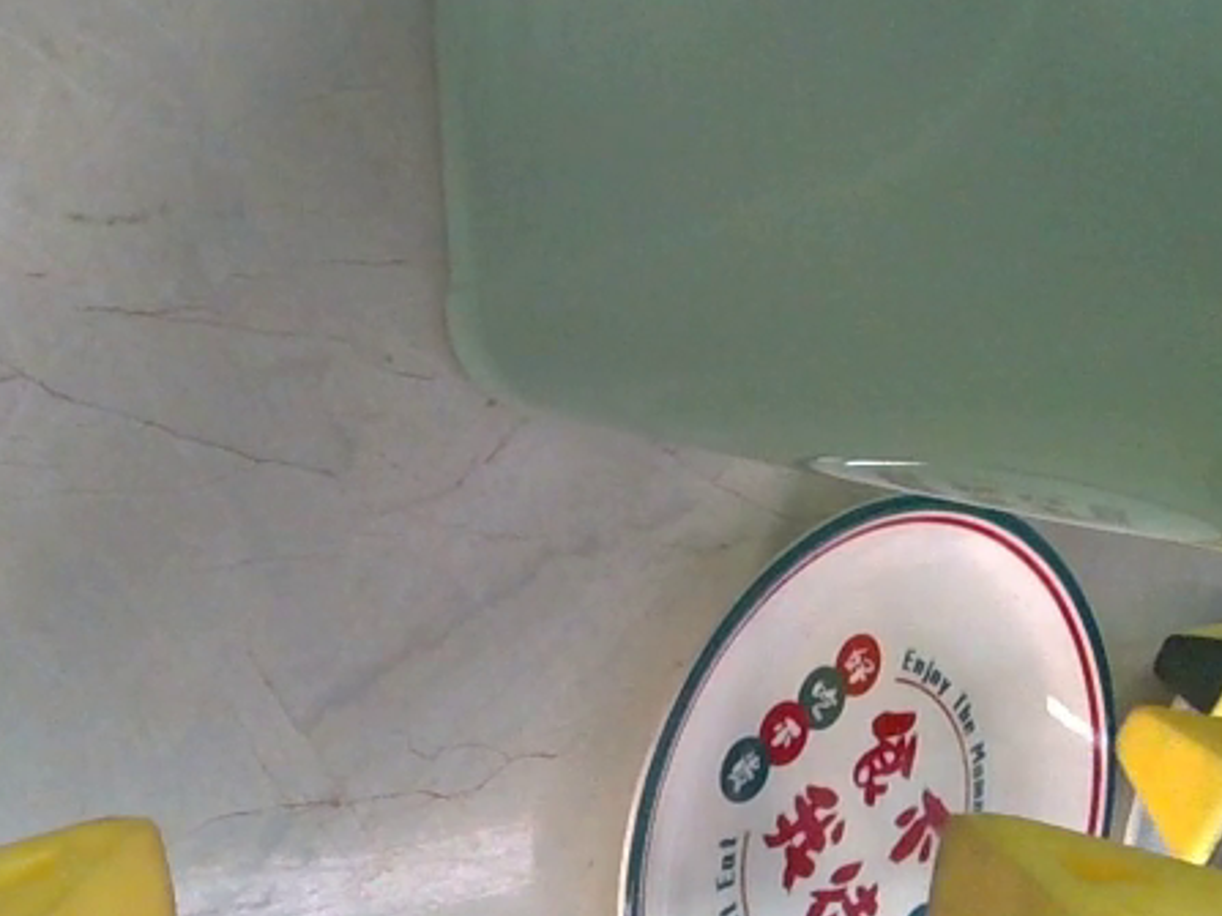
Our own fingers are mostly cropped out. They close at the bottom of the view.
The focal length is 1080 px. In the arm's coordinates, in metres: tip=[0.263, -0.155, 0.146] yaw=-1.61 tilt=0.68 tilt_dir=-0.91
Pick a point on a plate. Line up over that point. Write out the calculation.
Plate: at (906, 676)
Spot straight below the gripper: (190, 639)
Error right in the image ≈ 0.192 m
Error up in the image ≈ -0.030 m
Image right, in the arm's axes = (cos(yaw), sin(yaw)) = (cos(-1.61), sin(-1.61)) = (-0.039, -0.999)
Image up, in the arm's axes = (-sin(yaw), cos(yaw)) = (0.999, -0.039)
Move = error right * image right + error up * image up = 0.192 * (-0.039, -0.999) + (-0.030) * (0.999, -0.039) = (-0.037, -0.191) m
Goal = tip + move = (0.263, -0.155) + (-0.037, -0.191) = (0.226, -0.346) m
Length of the move = sqrt((-0.037)^2 + (-0.191)^2) = 0.195 m
Lined up before the move (within 0.02 m)? 0.195 >= 0.02, so no
